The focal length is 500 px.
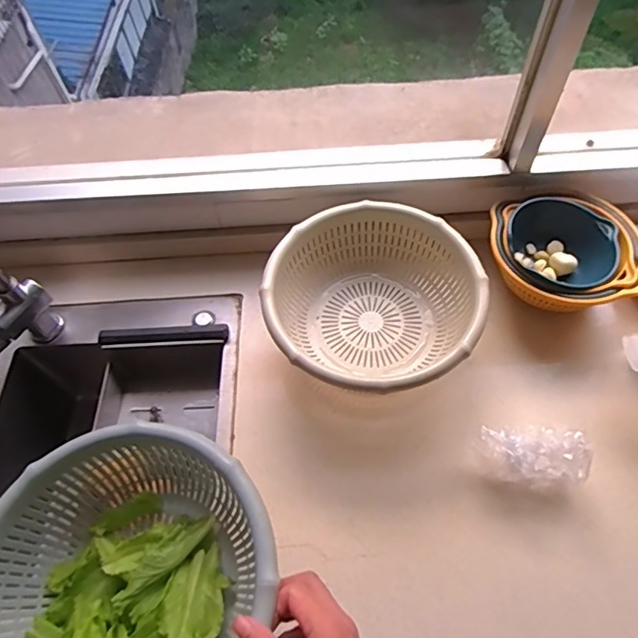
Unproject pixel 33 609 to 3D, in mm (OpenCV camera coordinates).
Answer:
(-287, 292, 506)

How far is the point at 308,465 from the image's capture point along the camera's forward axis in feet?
2.080

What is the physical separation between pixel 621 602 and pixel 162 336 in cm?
65.4

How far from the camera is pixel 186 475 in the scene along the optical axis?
1.829 ft

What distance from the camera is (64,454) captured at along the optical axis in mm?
501

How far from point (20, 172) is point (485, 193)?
709 mm

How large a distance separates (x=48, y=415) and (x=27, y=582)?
430 mm

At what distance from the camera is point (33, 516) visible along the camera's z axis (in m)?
0.509

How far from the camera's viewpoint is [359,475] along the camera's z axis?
62.0cm

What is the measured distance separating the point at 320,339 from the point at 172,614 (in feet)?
1.229

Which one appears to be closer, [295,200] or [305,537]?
[305,537]

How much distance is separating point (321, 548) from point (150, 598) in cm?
19.1

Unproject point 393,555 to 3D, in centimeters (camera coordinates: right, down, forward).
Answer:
(8.4, 26.9, 57.3)

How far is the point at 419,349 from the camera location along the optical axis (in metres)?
0.699

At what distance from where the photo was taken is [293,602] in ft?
1.353

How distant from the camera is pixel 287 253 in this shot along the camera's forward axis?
0.688m

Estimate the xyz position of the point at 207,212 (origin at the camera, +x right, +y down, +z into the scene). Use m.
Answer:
(-0.170, -0.163, 0.769)

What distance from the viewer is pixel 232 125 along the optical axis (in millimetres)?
844

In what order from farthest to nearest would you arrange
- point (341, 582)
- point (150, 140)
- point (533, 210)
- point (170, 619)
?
point (150, 140) > point (533, 210) > point (341, 582) > point (170, 619)

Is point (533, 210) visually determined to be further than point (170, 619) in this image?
Yes

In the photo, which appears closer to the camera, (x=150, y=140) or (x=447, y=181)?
(x=447, y=181)

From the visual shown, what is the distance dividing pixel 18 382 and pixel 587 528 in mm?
834

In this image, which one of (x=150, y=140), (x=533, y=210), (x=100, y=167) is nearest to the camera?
(x=533, y=210)
